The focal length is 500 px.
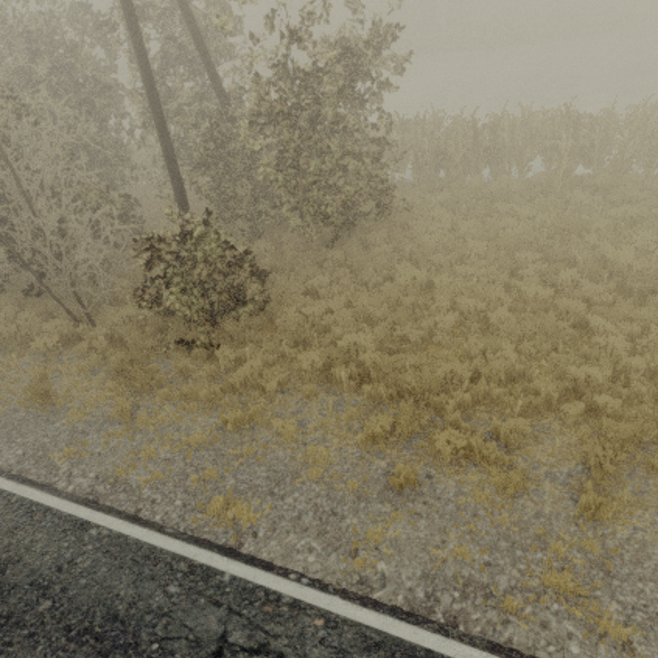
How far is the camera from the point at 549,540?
5.78 metres

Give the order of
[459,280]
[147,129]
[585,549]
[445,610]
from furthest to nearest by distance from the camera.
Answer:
[147,129], [459,280], [585,549], [445,610]

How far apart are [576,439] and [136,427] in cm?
709

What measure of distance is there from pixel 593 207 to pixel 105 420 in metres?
12.6

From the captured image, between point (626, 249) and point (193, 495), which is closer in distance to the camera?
point (193, 495)

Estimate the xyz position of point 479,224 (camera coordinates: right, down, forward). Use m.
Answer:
(3.70, -2.52, 12.34)

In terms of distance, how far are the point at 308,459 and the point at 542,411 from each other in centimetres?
365

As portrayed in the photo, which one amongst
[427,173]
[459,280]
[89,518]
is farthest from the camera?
[427,173]

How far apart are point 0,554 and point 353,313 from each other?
6.79 meters

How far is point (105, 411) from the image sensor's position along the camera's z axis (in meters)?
9.17

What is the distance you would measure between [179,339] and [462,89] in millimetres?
26203

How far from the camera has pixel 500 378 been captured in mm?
8454

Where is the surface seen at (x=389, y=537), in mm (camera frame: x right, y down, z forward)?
(764, 2634, 6135)

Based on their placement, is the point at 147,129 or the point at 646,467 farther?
the point at 147,129

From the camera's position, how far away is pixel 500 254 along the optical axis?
11.1m

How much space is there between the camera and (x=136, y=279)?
13499mm

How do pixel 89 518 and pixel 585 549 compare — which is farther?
pixel 89 518

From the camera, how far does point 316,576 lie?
5806mm

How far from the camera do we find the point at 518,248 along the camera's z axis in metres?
11.3

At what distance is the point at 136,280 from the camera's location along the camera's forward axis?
532 inches

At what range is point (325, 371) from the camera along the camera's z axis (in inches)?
370
